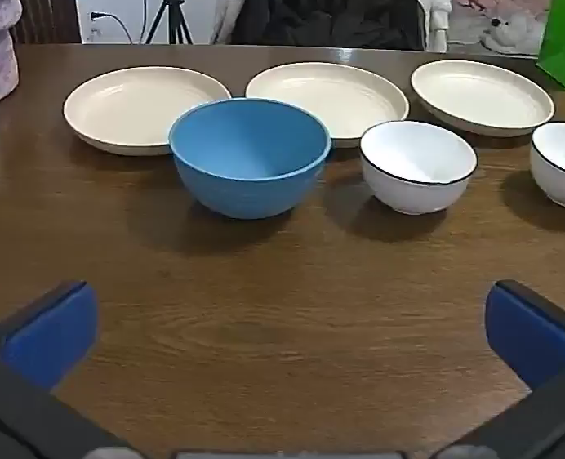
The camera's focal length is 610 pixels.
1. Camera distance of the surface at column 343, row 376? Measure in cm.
44.4 cm
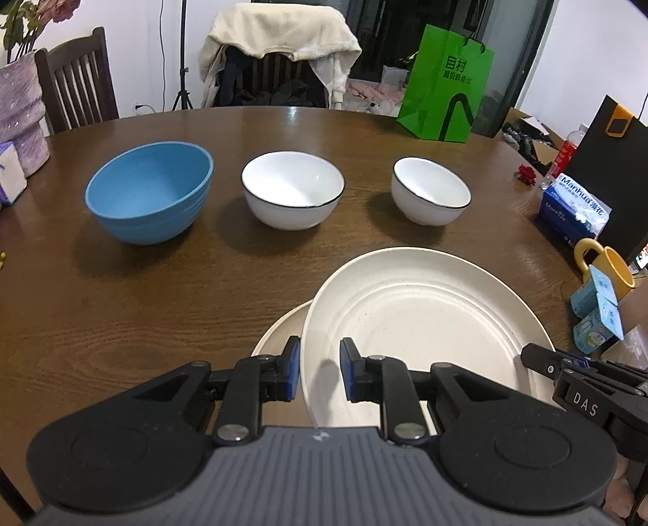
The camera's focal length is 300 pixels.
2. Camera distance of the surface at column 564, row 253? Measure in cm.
45.3 cm
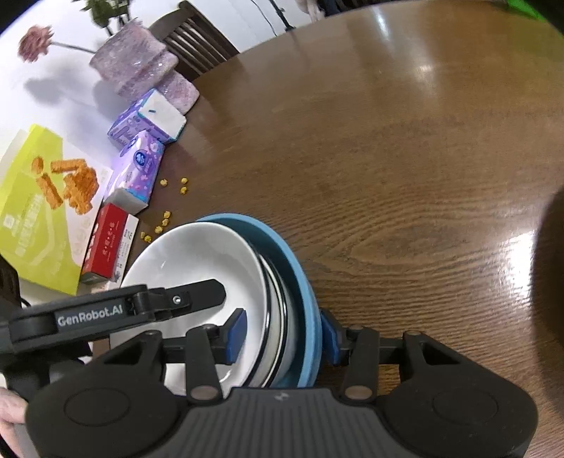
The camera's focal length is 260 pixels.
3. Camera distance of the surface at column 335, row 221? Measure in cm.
20.9 cm
